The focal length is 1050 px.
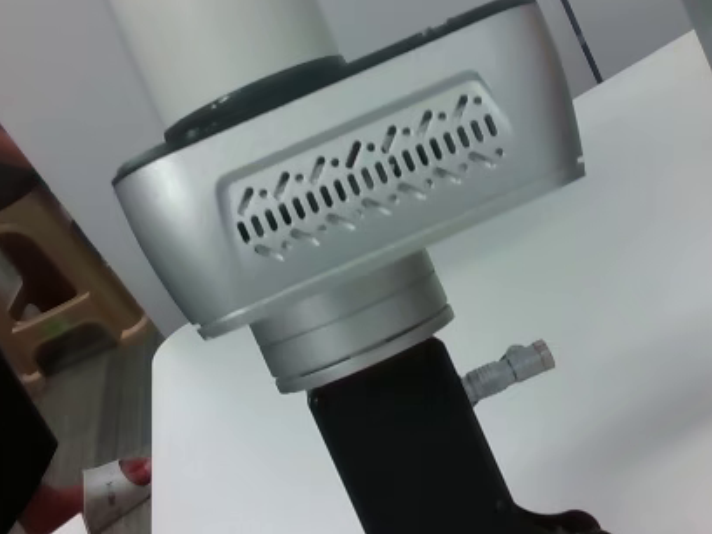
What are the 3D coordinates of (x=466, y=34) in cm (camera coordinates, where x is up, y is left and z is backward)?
(6.0, -2.9, -27.3)

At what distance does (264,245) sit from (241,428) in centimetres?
36.1

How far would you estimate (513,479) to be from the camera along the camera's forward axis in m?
0.476

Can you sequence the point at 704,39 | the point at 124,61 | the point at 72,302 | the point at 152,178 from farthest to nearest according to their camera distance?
the point at 72,302
the point at 124,61
the point at 704,39
the point at 152,178

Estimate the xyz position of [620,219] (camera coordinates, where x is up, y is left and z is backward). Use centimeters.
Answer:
(2.7, -14.8, -59.2)

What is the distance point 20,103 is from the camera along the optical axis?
2.397 feet

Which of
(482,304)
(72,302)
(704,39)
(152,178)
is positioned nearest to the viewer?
(152,178)

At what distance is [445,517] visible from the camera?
31.5cm

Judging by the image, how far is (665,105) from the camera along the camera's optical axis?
0.665 meters

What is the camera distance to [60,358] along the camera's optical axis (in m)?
2.653

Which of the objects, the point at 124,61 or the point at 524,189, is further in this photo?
the point at 124,61

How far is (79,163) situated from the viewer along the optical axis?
2.480 feet

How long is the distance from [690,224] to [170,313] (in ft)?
1.366

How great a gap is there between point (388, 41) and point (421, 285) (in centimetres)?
47.4

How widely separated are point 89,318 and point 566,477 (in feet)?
7.348

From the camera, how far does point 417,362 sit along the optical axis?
31.2 cm

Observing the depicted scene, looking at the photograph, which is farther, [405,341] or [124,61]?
[124,61]

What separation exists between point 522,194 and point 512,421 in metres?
0.249

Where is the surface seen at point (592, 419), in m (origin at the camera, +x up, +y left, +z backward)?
(-0.069, -0.107, -0.481)

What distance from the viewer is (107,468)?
2020 mm

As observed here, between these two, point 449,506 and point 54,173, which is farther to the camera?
point 54,173

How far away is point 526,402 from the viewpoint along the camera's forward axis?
51.2cm

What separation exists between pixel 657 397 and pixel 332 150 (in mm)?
257
